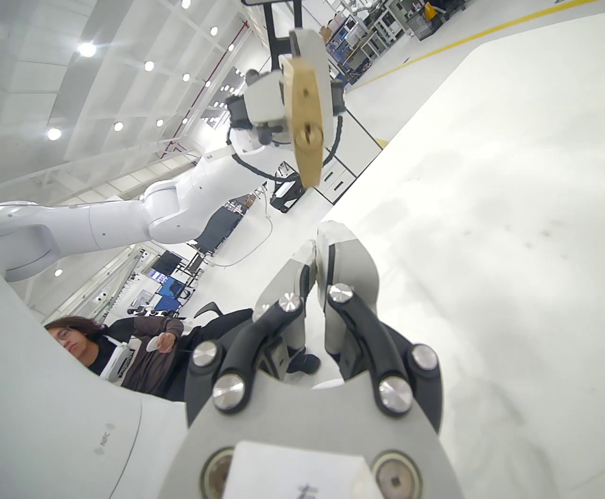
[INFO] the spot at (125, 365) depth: 44 in
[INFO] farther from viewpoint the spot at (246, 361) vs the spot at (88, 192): the spot at (88, 192)
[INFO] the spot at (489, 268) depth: 9 in
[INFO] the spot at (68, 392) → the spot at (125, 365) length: 45 in
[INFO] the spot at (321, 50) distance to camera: 4 in
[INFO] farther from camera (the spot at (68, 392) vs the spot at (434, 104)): the spot at (434, 104)
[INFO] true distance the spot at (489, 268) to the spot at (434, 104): 18 in
